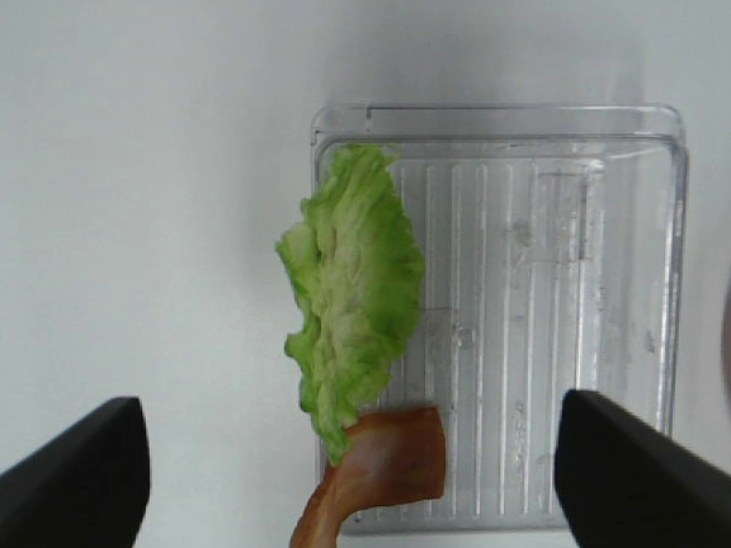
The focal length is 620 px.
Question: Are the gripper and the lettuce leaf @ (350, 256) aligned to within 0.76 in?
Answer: Yes

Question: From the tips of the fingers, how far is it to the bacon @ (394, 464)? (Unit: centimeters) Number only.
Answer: 16.9

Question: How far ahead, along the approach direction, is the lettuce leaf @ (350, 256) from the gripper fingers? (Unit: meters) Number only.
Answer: 0.128

